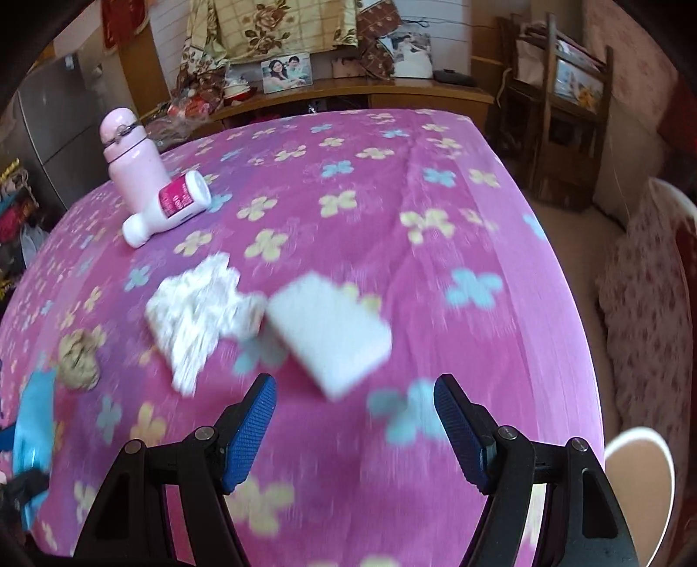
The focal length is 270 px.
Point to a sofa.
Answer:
(644,279)

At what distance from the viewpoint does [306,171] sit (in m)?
0.282

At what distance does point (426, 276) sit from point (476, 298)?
1.47 inches

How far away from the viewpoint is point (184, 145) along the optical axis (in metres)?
0.499

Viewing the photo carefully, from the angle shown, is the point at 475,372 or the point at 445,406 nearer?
the point at 445,406

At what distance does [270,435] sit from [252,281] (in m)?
0.112

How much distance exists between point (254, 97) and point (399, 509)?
1547 millimetres

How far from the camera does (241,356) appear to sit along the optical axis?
0.155 meters

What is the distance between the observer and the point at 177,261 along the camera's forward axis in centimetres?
21.8

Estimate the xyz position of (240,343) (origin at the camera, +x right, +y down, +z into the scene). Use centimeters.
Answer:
(-7.1, 2.2, 16.1)

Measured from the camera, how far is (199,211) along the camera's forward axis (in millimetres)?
249

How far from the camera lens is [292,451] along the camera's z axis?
0.399 ft

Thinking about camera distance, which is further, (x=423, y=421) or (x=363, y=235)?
(x=363, y=235)

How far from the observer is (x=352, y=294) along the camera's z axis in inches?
6.82

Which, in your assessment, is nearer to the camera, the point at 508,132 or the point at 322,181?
the point at 322,181

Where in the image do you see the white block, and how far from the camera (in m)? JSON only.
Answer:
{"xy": [330, 333], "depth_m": 0.124}

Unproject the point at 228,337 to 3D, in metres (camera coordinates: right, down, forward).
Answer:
(-0.080, 0.019, 0.164)

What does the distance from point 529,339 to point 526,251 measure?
0.085 meters

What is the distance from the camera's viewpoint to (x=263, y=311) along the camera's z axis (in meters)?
0.162
